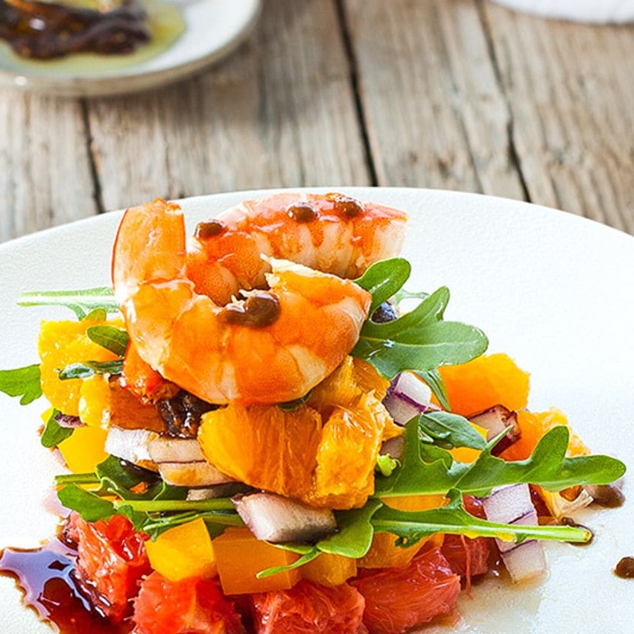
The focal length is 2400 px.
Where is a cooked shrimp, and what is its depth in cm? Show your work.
Pixel: (232, 331)
Edge pixels: (112, 273), (341, 359)
Span in pixels = sqrt((341 - 112)^2 + (359 - 273)^2) = 245 px
Real span ≈ 5.3 cm
Depth = focal length * real span / span in pixels = 2400 * 5.3 / 245 = 51.9 cm
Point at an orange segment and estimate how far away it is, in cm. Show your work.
Pixel: (302, 444)
Edge pixels: (203, 448), (392, 431)
Span in pixels = sqrt((392 - 203)^2 + (448 - 431)^2) = 190 px
Real span ≈ 4.2 cm
Depth = focal length * real span / span in pixels = 2400 * 4.2 / 190 = 53.1 cm
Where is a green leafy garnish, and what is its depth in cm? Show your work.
Pixel: (493, 468)
Edge pixels: (375, 483), (622, 466)
Span in pixels = sqrt((622 - 375)^2 + (483 - 466)^2) = 248 px
Real span ≈ 5.5 cm
Depth = focal length * real span / span in pixels = 2400 * 5.5 / 248 = 53.2 cm
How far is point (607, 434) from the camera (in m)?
0.588
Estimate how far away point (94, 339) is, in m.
0.540
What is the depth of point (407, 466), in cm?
53.1
